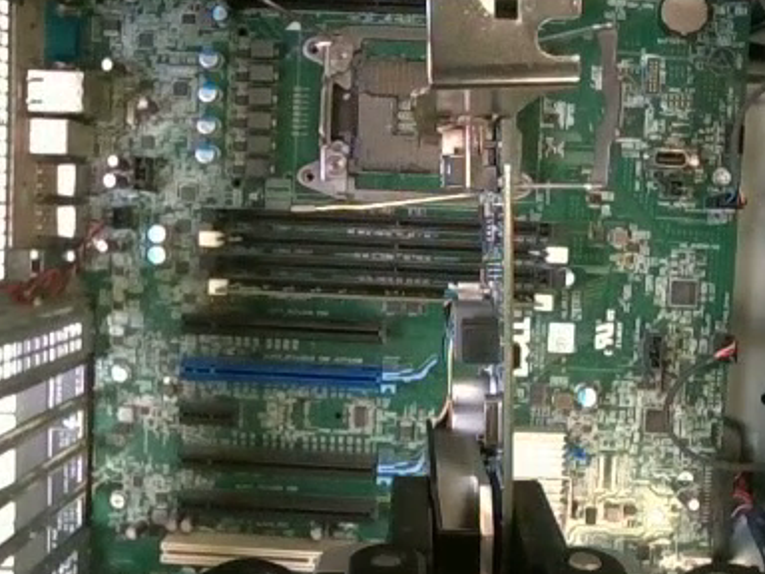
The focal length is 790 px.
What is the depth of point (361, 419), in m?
0.349
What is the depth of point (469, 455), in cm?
14.5
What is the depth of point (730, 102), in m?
0.337
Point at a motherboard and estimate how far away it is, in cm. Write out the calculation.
Location: (287, 242)
Opposite edges: (80, 256), (734, 256)
Apparent size = 734 − 80 = 654 px
Real size ≈ 28.8 cm
Distance from the camera = focal length × real size ÷ apparent size = 790 × 28.8 ÷ 654 = 34.8 cm
